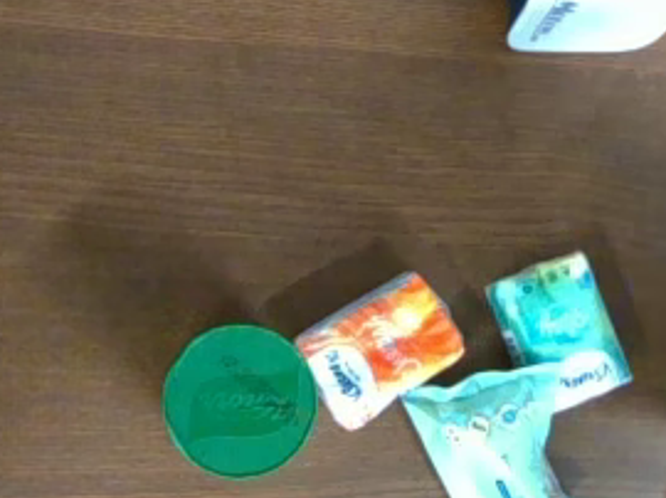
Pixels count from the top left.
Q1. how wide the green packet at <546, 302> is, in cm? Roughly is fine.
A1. 5 cm.

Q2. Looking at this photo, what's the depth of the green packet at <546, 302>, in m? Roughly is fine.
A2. 0.42 m.

